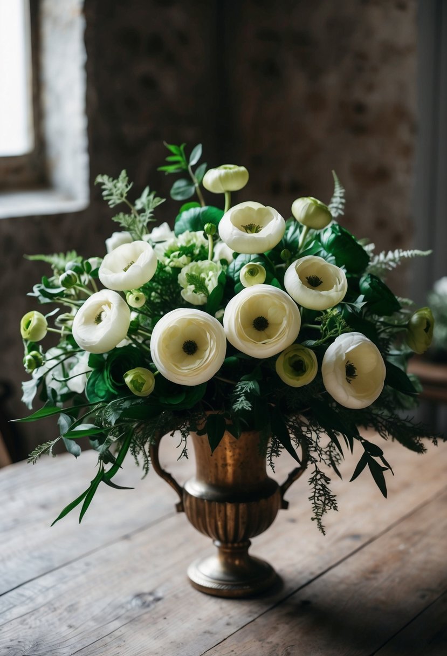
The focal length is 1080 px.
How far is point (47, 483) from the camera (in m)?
1.36
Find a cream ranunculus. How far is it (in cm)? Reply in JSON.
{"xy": [261, 321], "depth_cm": 95.5}
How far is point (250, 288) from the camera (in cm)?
95.4
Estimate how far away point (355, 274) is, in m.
1.04
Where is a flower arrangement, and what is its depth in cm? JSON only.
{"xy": [226, 334], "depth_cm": 95.7}
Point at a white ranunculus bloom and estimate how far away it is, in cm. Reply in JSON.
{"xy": [188, 346], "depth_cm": 94.9}
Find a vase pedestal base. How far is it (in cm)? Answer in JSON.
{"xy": [232, 573], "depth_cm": 110.2}
